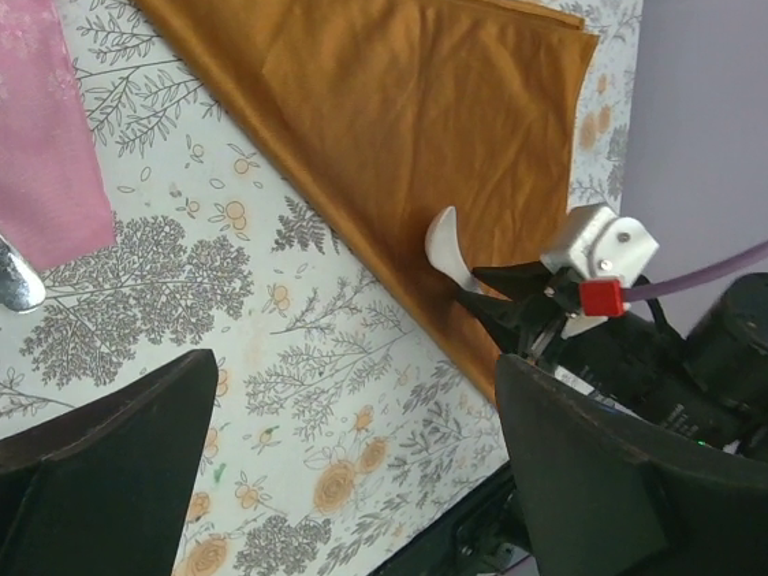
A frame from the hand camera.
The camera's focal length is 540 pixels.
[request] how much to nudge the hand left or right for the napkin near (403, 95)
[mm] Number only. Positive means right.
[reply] 31
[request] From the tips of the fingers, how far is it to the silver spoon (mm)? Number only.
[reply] 164
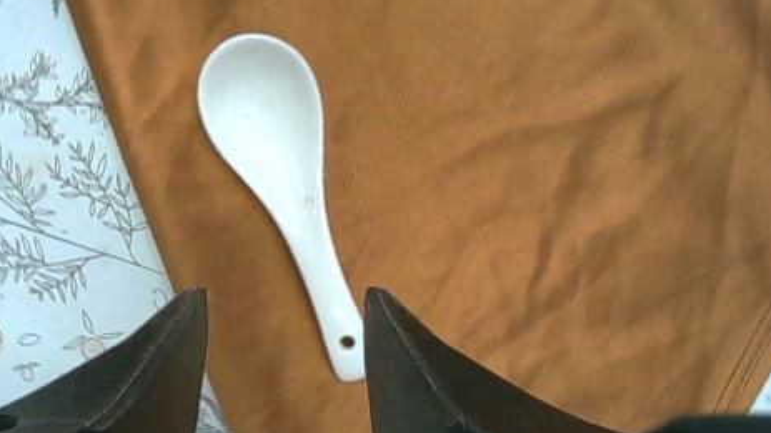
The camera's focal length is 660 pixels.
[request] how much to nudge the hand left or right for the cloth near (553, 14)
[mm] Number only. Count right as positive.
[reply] 103
